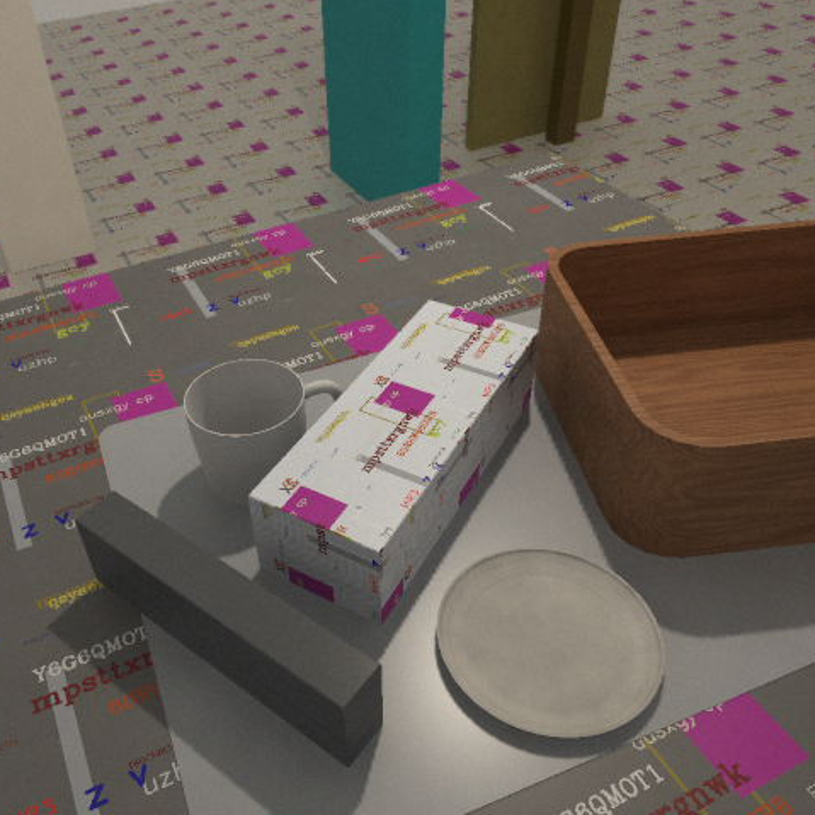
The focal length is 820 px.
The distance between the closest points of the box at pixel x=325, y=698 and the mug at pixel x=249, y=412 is 68 mm.
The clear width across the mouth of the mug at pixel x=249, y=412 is 86 mm.
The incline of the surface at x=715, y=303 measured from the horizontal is 90°.
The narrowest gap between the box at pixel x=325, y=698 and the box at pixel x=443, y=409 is 42 mm.
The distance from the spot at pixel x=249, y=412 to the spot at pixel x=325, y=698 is 282 mm.
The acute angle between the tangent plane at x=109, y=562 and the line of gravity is 0°.
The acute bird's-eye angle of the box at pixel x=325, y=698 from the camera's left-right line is 35°.
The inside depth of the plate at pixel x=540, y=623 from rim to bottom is 8 mm.
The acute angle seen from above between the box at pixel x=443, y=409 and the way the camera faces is 27°.
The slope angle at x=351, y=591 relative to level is 90°.
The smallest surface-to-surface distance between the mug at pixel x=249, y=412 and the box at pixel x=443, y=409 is 11 mm.
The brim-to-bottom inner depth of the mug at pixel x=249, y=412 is 71 mm.
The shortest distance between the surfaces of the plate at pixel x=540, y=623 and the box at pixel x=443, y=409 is 27 mm.
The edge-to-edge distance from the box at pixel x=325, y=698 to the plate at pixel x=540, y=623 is 49 mm.
